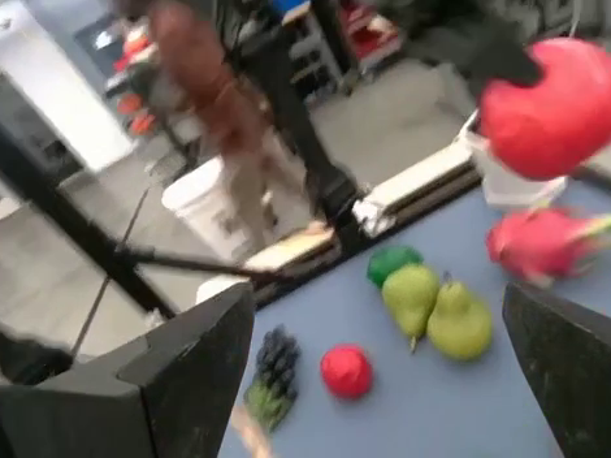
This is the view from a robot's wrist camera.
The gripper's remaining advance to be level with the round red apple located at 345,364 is 0.33 m.
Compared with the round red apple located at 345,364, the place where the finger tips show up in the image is higher.
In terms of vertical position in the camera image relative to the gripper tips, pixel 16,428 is further down.
